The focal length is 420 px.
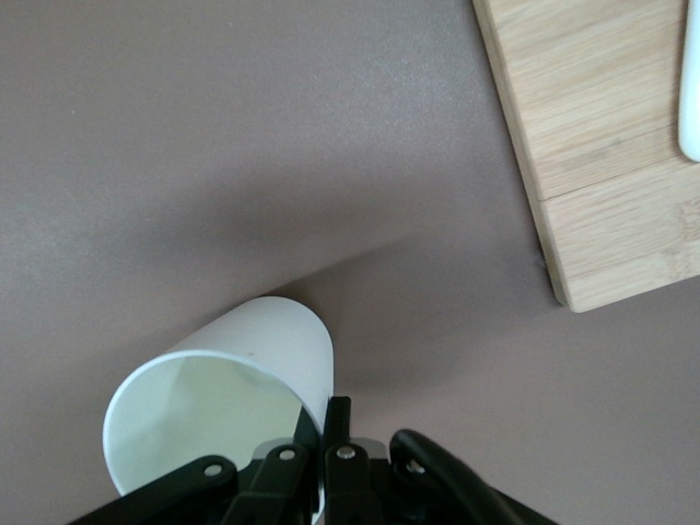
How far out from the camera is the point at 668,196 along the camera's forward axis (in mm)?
175

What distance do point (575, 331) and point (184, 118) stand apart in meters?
0.21

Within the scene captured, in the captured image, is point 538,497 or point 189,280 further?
point 538,497

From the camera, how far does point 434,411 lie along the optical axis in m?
0.22

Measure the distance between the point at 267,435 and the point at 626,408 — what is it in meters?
0.18

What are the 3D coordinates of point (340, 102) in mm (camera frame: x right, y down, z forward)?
(-5, -71, 184)

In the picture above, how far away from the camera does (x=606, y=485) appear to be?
0.754ft

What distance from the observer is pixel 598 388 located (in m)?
0.22

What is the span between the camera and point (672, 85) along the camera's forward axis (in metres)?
0.16

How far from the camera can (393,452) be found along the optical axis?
0.12m

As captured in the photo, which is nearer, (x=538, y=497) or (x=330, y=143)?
(x=330, y=143)

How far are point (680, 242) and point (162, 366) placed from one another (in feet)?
0.72

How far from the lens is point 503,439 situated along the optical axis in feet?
0.73

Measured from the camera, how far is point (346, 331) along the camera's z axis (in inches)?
8.28

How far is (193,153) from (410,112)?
9.9cm

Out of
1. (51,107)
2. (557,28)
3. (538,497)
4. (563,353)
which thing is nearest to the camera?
(557,28)

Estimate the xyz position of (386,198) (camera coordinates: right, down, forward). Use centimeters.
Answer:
(1.6, -3.0, 19.4)

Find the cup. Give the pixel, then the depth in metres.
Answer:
(263, 345), 0.140 metres
